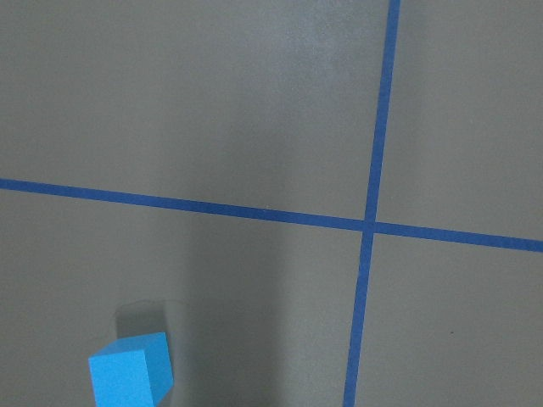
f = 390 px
Which is closest to the camera between point (154, 386) and point (17, 263)? Reply in plain English.
Point (154, 386) sits closer.
How far into the scene is point (458, 279), counting from the camera? [millimetres] Reply in plain English.
Depth: 347 millimetres.
Tell me the distance from the camera to point (373, 305). [millimetres] Reply in plain English.
Somewhere near 352 millimetres.
Guess how far point (192, 183) is from the lens. [millimetres] Reply in plain English.
Point (192, 183) sits about 368 millimetres away.
